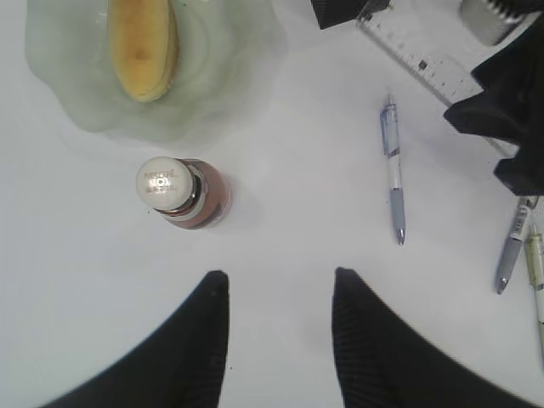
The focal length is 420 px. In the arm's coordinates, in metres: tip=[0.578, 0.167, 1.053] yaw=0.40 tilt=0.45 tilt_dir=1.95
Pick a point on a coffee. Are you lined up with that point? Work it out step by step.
Coffee: pixel (183, 194)
Spot straight below the gripper: (272, 245)
Gap right in the picture ≈ -0.056 m
Gap up in the picture ≈ 0.040 m
Picture right, in the arm's axes = (cos(yaw), sin(yaw)) = (cos(0.40), sin(0.40)) = (0.921, 0.389)
Picture up, in the arm's axes = (-sin(yaw), cos(yaw)) = (-0.389, 0.921)
Move = gap right * picture right + gap up * picture up = -0.056 * (0.921, 0.389) + 0.040 * (-0.389, 0.921) = (-0.067, 0.015) m
Goal = tip + move = (0.578, 0.167) + (-0.067, 0.015) = (0.511, 0.182) m
Length of the move = sqrt((-0.067)^2 + 0.015^2) = 0.069 m
Lined up (within 0.02 m)? 0.069 >= 0.02, so no
